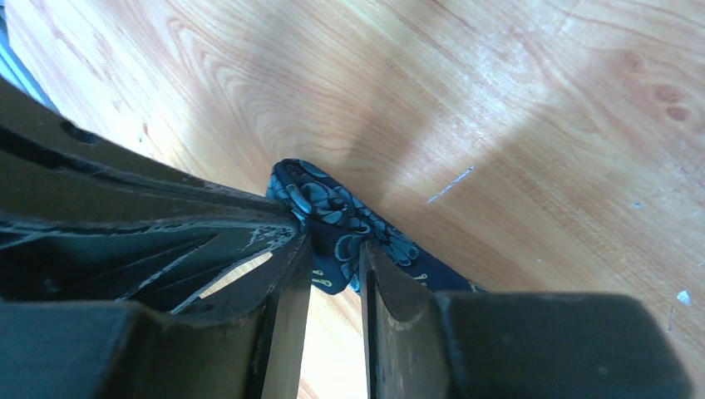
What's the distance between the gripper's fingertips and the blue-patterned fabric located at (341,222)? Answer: Close to 12 mm.
